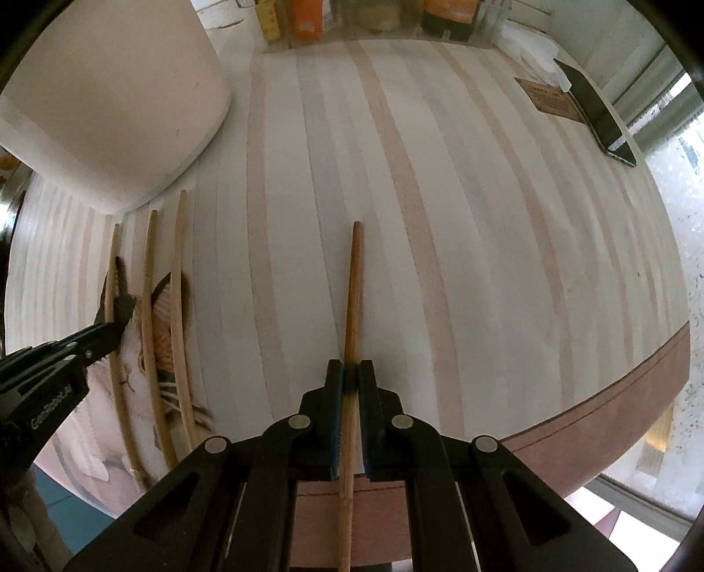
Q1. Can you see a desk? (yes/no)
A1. Yes

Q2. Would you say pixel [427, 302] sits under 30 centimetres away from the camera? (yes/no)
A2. Yes

